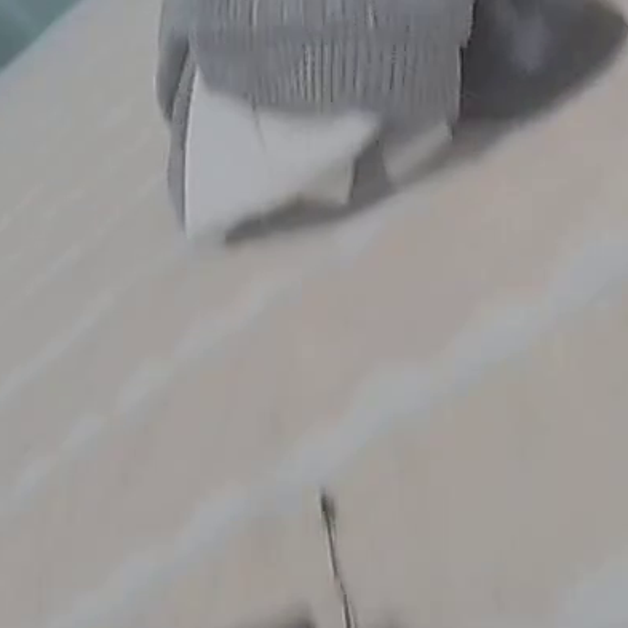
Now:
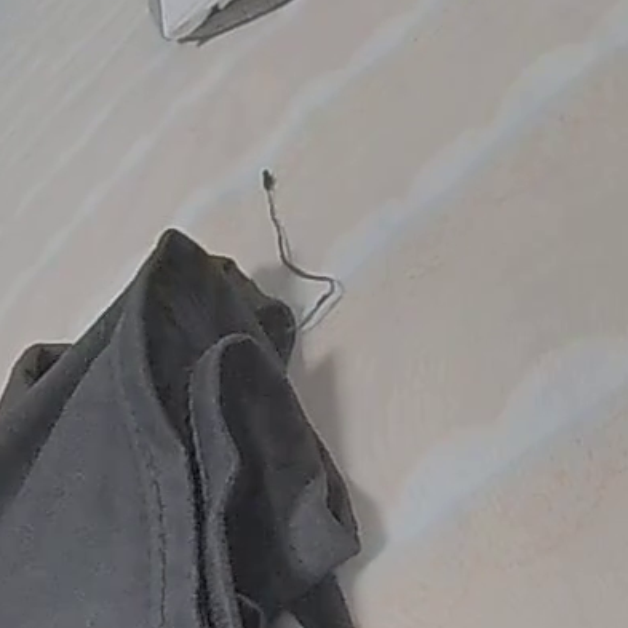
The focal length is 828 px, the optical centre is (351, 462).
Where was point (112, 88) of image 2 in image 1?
[116, 269]
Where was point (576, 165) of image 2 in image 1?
out of view
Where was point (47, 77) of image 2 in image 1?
[40, 220]
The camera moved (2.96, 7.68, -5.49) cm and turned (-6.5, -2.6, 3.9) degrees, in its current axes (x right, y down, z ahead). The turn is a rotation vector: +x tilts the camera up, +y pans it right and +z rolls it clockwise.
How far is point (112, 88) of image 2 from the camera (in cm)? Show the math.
In image 1: (116, 269)
Lens distortion: too large to triangulate
Estimated depth ~ 40.0 cm
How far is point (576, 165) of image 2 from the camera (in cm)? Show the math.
In image 1: out of view, so can't triangulate
Estimated depth ~ 16.8 cm
